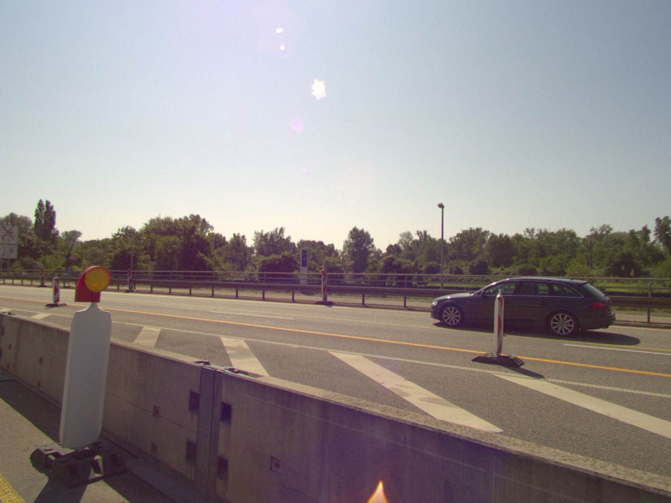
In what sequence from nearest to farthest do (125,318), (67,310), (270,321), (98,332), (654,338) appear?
(654,338) < (98,332) < (270,321) < (125,318) < (67,310)

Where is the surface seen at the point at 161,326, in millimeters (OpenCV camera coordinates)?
(-5102, 2135, 12915)

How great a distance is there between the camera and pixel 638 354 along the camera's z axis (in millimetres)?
9163

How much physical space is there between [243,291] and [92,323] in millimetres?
14816

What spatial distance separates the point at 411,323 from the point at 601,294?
5.02m

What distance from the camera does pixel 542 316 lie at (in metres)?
11.4

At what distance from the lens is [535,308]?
11.5 meters

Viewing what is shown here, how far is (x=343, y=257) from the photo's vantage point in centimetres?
2791

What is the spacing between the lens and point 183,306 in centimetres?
1917

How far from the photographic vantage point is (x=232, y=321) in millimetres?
13909

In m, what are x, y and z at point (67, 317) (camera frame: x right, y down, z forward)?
(-9.16, 2.21, 14.90)

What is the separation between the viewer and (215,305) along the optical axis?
19377mm

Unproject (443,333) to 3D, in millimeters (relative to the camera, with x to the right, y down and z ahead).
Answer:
(2808, 2067, 11721)

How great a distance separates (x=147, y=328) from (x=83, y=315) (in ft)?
16.2

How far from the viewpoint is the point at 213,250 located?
35509mm

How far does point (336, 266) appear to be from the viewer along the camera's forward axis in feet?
88.1

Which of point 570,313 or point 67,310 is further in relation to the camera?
point 67,310

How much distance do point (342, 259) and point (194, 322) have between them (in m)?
14.4

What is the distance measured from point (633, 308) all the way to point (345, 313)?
29.1 ft

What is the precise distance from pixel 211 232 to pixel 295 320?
24.4 metres

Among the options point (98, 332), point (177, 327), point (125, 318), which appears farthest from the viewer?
point (125, 318)

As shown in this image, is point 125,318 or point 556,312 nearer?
point 556,312

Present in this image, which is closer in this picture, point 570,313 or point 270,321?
point 570,313
